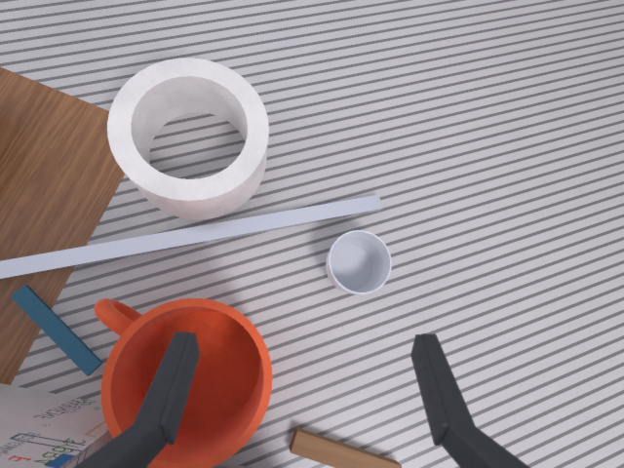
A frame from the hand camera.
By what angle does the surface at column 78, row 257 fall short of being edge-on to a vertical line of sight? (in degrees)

89

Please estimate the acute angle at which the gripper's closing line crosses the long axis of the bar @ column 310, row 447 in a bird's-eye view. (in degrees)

19

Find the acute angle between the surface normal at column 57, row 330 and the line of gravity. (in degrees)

0

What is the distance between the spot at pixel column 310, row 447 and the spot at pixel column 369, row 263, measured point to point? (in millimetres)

137

